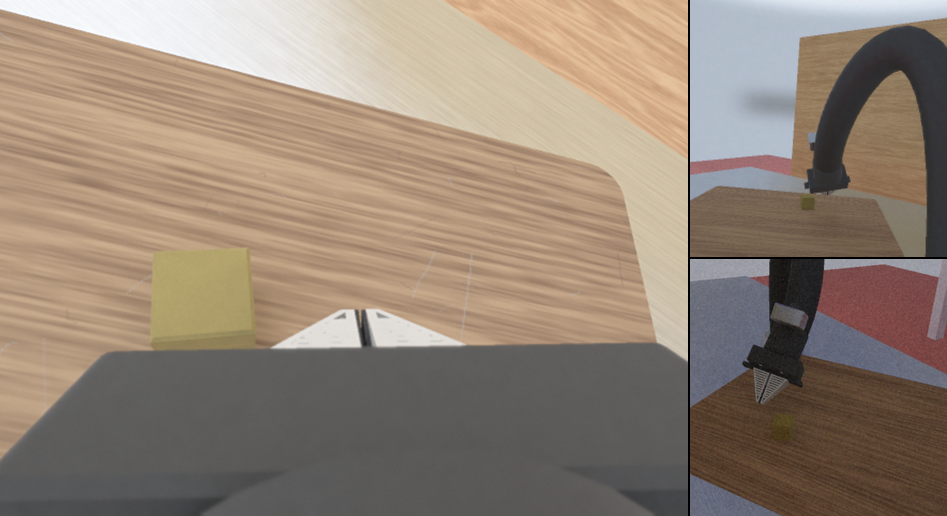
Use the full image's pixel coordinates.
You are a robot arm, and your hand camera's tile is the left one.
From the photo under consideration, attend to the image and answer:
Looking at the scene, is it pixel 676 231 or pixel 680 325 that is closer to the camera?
pixel 680 325

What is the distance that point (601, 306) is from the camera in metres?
0.19

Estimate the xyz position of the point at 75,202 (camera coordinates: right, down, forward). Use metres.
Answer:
(-0.098, -0.020, 0.162)

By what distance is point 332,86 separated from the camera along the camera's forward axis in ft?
0.72

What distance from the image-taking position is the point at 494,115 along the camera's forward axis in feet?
0.77

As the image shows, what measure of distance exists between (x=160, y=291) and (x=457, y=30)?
0.23 meters

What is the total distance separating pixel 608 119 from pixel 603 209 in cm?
7.1

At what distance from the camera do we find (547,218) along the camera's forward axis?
0.21 metres

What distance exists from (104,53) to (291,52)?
0.283 ft

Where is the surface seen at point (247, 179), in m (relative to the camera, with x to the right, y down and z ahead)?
(-0.039, -0.032, 0.183)

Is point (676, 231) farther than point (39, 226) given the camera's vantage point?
Yes

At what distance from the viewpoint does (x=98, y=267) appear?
0.15 m

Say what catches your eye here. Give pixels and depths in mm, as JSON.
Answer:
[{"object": "cube", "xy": [202, 300], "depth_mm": 126}]

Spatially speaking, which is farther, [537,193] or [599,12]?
[599,12]

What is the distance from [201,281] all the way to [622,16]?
51.8 cm

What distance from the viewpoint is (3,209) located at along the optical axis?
15.5 cm

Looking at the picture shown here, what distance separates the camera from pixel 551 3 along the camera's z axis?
19.13 inches

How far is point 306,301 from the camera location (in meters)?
0.16
